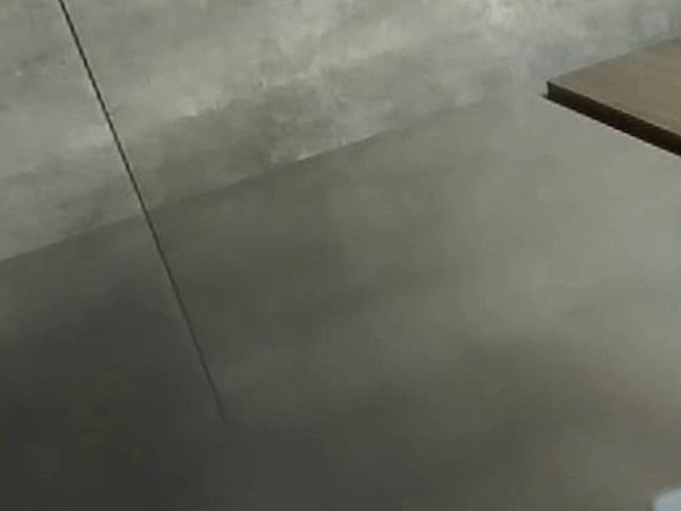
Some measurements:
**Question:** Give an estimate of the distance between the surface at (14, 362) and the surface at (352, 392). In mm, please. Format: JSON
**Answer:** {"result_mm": 245}

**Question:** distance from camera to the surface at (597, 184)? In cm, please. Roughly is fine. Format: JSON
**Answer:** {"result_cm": 66}

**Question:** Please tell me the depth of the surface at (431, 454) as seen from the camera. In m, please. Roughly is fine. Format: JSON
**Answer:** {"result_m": 0.44}

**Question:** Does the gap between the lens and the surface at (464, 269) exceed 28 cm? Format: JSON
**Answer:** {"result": true}

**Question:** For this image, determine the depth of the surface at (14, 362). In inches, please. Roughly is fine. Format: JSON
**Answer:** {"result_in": 27}

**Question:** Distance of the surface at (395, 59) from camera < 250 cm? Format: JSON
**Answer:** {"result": true}

